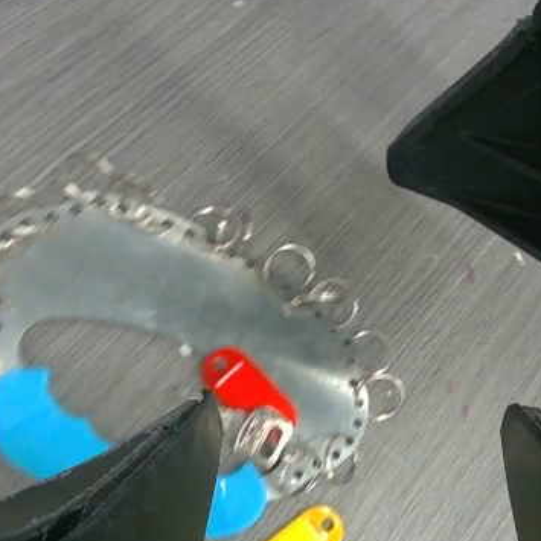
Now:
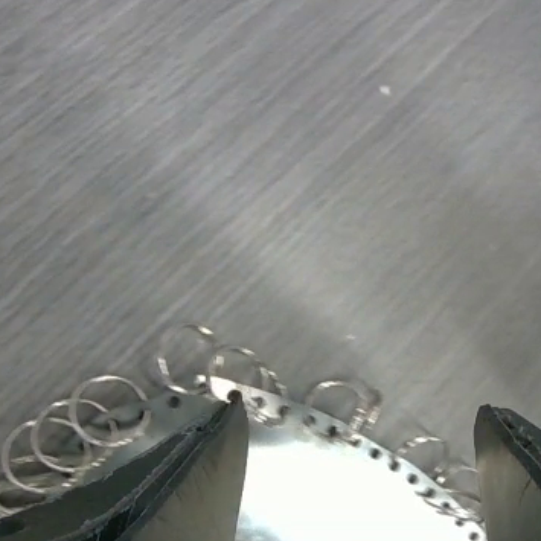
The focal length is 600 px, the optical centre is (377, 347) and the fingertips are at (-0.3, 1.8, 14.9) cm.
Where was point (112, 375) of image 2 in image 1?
[29, 190]
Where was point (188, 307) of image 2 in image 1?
[88, 146]
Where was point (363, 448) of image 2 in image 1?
[239, 260]
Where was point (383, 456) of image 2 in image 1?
[258, 268]
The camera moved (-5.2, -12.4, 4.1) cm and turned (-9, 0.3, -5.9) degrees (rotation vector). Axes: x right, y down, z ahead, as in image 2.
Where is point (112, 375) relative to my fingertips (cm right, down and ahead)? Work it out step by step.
Match in image 1: (29, 190)
Lens distortion: small
Without the rotation = (29, 190) rotated by (9, -0.3, 5.9) degrees = (27, 45)
Disparity in y = 45 − 375 = -330 px
Pixels from centre = 45 − 347 = -302 px
Depth = (focal length × move down − pixels from centre × move ahead) / disparity = (600 × (-12.4) − (-302) × 4.1) / (-330) = (-7440 − (-1238.2)) / (-330) = -6201.8 / (-330) = 18.8 cm
Right of the camera = (x − centre x) × depth / focal length = (112 − 377) × 18.8 / 600 = -8.3 cm
Down from the camera = (y − centre y) × depth / focal length = (375 − 347) × 18.8 / 600 = 0.9 cm
From the fingertips = (right, down, depth) − fingertips = (-8.3, 0.9, 18.8) − (-0.3, 1.8, 14.9) = (-8.0, -0.9, 3.9) cm
Between the fingers? no
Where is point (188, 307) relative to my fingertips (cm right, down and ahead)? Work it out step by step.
Match in image 1: (88, 146)
Lens distortion: small
Without the rotation = (88, 146) rotated by (9, -0.3, 5.9) degrees = (92, 2)
Disparity in y = 2 − 307 = -305 px
Pixels from centre = 2 − 347 = -345 px
Depth = (focal length × move down − pixels from centre × move ahead) / disparity = (600 × (-12.4) − (-345) × 4.1) / (-305) = (-7440 − (-1414.5)) / (-305) = -6025.5 / (-305) = 19.8 cm
Right of the camera = (x − centre x) × depth / focal length = (188 − 377) × 19.8 / 600 = -6.2 cm
Down from the camera = (y − centre y) × depth / focal length = (307 − 347) × 19.8 / 600 = -1.3 cm
From the fingertips = (right, down, depth) − fingertips = (-6.2, -1.3, 19.8) − (-0.3, 1.8, 14.9) = (-5.9, -3.1, 4.9) cm
Between the fingers? no
